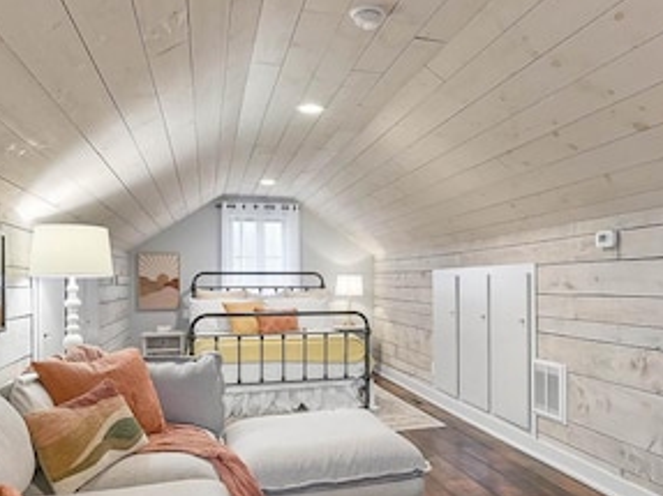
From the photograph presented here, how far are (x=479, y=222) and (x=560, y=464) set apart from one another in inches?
71.6

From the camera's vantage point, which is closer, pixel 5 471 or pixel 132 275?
pixel 5 471

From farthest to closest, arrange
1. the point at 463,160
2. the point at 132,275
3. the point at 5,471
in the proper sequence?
1. the point at 132,275
2. the point at 463,160
3. the point at 5,471

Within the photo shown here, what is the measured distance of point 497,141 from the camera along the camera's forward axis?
3.15m

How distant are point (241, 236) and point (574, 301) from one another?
499cm

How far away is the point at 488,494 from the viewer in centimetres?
304

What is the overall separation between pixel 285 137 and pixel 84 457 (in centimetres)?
282

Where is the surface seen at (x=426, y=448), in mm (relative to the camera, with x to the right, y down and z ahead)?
(667, 1386, 3916)

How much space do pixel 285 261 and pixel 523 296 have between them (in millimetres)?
4307

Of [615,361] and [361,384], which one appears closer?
[615,361]

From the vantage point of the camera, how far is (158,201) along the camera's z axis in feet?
17.5

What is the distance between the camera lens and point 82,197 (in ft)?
12.4

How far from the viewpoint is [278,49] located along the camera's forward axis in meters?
2.73

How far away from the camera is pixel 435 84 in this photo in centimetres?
299

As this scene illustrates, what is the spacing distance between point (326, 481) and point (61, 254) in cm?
191

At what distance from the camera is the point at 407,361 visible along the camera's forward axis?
625 cm

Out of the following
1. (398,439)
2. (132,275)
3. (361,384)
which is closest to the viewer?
(398,439)

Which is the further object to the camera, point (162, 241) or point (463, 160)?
point (162, 241)

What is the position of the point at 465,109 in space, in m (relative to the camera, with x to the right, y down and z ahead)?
(0.71, -0.71, 3.05)

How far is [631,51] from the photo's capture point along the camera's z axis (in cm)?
205

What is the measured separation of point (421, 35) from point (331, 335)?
2.51 meters

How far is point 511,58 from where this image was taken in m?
2.47

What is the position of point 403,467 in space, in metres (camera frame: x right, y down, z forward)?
(0.32, 0.95, 2.46)
